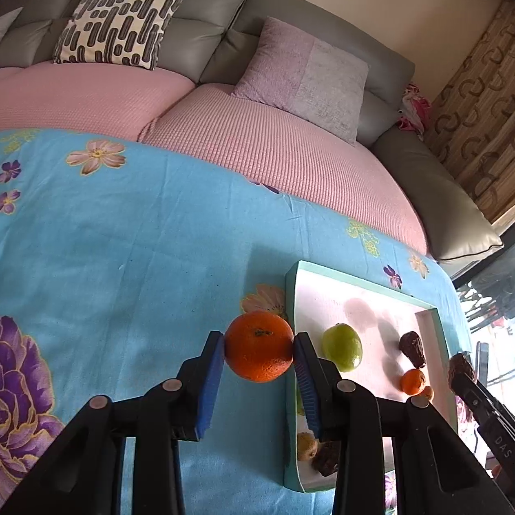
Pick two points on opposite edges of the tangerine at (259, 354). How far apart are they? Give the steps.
Real size ≈ 3.7 cm
Endpoints: (259, 310), (259, 382)
Size in the image = 382 − 310 = 72 px
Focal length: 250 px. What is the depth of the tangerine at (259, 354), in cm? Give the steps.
Depth = focal length × real size / size in the image = 250 × 3.7 / 72 = 12.8 cm
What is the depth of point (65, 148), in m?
0.242
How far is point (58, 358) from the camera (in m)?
0.143
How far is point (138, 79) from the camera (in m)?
0.449
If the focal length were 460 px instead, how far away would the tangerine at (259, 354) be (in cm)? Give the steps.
Depth = focal length × real size / size in the image = 460 × 3.7 / 72 = 23.6 cm
